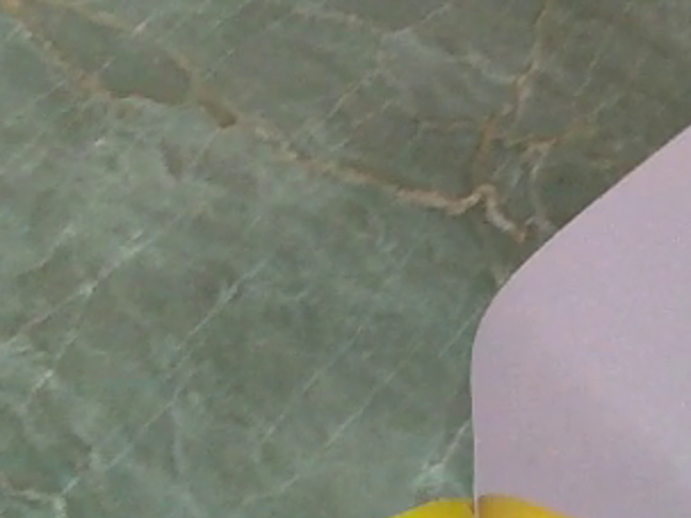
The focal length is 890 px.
closer to viewer the spot at pixel column 320, row 263 vs the spot at pixel column 573, row 473: spot at pixel column 573, row 473
viewer distance to the spot at pixel column 208, row 76 (millimetres): 195
true distance the spot at pixel column 573, row 473 to the spot at pixel column 402, row 500 (millimetres): 28
the spot at pixel column 402, row 500 observed depth (millimetres): 146
farther item, the spot at pixel column 450, row 14 vs the spot at pixel column 251, row 498: spot at pixel column 450, row 14
distance between the spot at pixel column 251, row 498 and the spot at pixel column 530, row 229 (millimetres): 68
